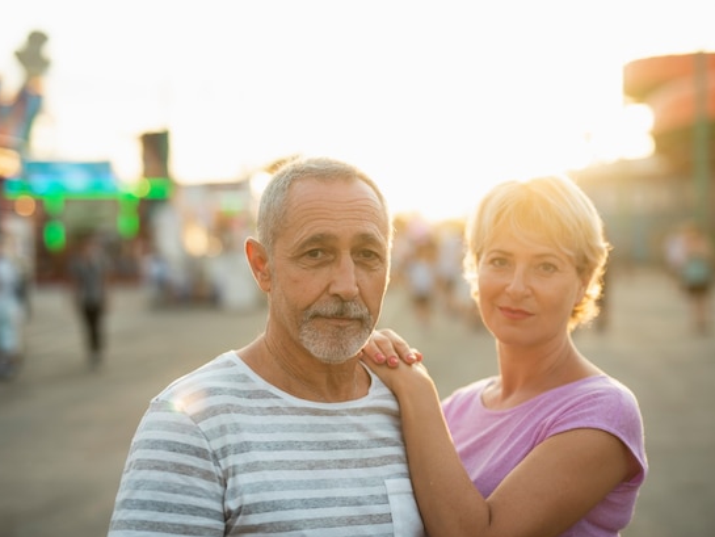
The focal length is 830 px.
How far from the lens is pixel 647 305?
21805 mm

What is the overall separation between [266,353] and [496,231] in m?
0.82

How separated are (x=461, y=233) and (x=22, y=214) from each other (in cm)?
2458

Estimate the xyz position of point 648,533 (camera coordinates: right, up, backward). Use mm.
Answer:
(1758, -1599, -4977)

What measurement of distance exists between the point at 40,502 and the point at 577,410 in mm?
4742

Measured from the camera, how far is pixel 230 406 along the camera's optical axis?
199cm

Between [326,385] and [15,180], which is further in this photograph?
[15,180]

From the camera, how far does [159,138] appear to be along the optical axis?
41.0m

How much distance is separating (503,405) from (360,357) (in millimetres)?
528

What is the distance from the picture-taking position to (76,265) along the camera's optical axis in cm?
1321

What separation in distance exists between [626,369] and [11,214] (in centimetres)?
2389

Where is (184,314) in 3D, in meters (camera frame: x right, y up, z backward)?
(-4.78, -1.27, -22.77)

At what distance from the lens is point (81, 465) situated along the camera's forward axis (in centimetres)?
679

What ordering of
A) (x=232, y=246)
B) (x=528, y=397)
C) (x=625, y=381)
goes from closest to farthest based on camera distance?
(x=528, y=397) → (x=625, y=381) → (x=232, y=246)

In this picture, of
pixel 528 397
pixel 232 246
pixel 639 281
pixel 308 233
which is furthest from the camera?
pixel 639 281

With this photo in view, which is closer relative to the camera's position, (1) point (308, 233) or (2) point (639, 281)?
(1) point (308, 233)

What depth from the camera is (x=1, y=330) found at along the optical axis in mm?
11909

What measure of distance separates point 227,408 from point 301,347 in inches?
10.9

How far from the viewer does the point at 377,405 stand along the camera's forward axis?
2267mm

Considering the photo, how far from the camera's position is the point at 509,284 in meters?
2.49

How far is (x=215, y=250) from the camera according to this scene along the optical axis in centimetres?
2866

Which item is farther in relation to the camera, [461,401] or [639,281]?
[639,281]

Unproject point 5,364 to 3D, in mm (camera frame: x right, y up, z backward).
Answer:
(-5053, -1376, -11861)
